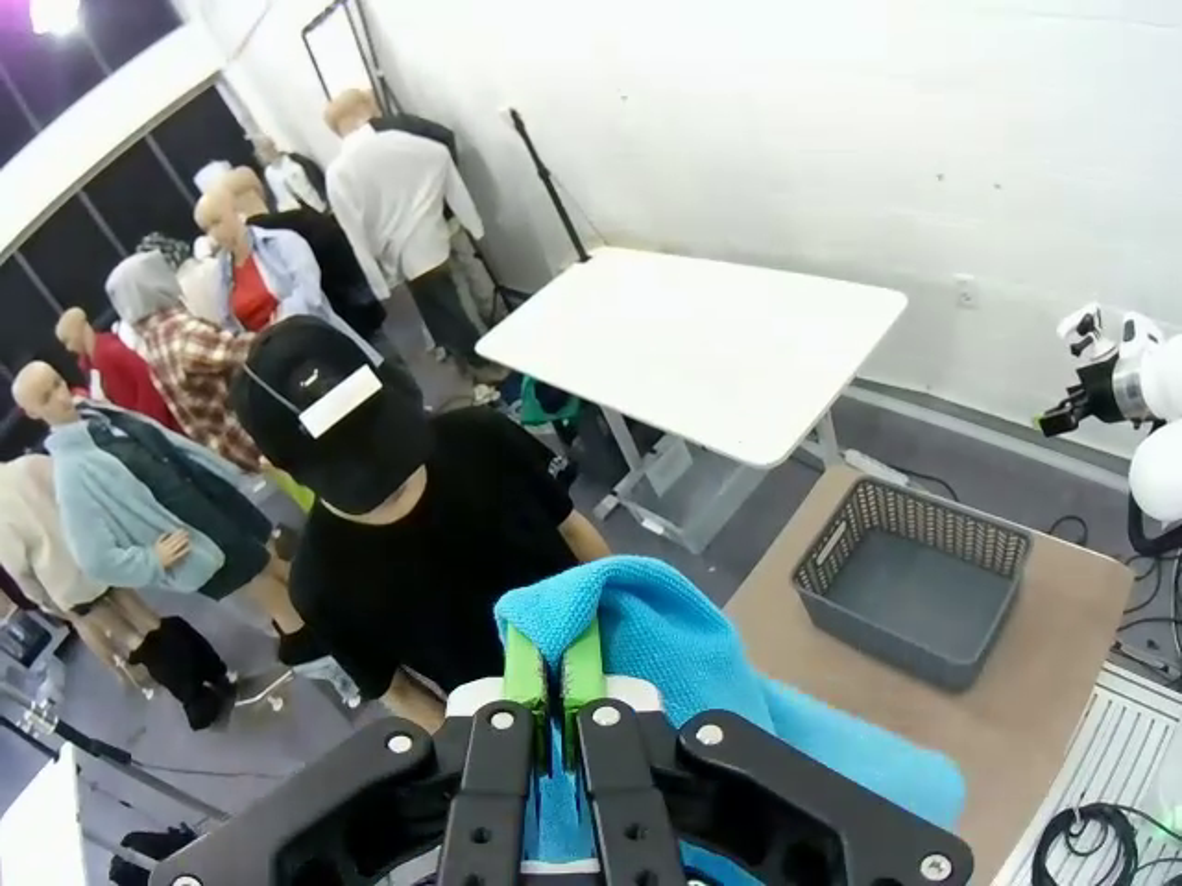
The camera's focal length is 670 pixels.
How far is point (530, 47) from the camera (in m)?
2.358
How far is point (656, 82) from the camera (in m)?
2.084
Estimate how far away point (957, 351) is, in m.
2.012
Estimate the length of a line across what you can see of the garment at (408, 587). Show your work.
True size ≈ 43.5 cm
Edge pixels: (326, 650), (553, 478)
Size in pixels = sqrt((553 - 326)^2 + (650 - 478)^2) = 285 px
